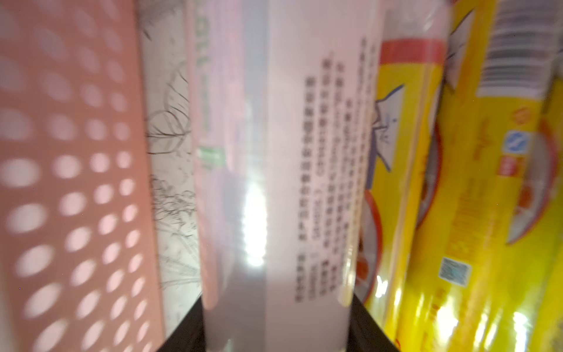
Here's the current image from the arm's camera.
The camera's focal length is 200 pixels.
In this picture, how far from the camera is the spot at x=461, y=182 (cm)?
9cm
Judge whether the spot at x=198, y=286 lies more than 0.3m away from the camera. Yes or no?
no
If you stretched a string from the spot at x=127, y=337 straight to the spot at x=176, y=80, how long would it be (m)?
0.15m
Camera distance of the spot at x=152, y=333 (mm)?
134mm
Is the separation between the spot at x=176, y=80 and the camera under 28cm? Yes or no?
yes
